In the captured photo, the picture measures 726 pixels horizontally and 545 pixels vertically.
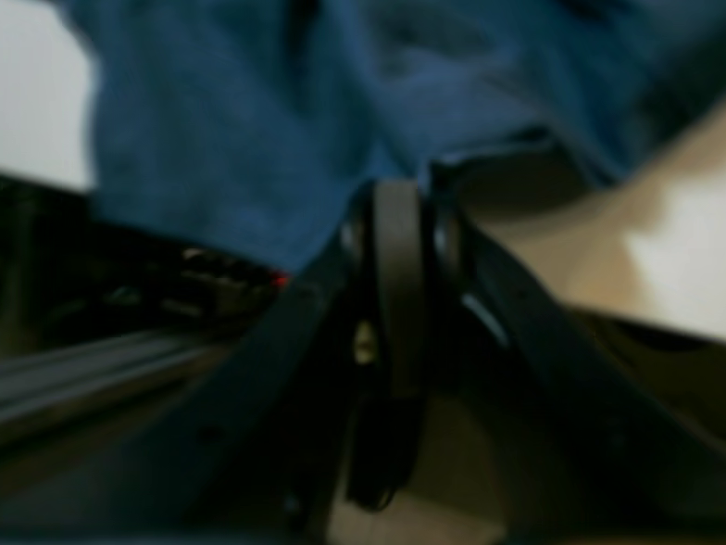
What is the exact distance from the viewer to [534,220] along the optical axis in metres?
0.145

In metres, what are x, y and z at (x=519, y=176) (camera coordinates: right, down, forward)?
(0.045, -0.028, 0.142)

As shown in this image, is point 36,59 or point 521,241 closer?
point 521,241

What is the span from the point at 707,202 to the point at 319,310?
0.390ft

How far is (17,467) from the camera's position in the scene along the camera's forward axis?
0.213 m

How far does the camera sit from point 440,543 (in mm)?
893

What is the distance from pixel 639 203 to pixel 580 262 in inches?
0.94

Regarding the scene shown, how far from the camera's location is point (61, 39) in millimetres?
202

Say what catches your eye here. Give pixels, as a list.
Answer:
- blue fabric (269,108)

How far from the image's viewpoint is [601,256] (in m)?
0.142

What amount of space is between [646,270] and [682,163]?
0.032m

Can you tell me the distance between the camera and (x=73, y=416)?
0.780ft

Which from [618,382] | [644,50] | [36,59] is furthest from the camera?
[36,59]

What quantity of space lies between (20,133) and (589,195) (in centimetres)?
21.3

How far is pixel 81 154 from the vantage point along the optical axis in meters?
0.202

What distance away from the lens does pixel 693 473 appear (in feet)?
0.154

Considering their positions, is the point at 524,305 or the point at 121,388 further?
the point at 121,388

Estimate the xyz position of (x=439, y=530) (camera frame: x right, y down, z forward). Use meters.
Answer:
(0.136, 0.451, 0.892)
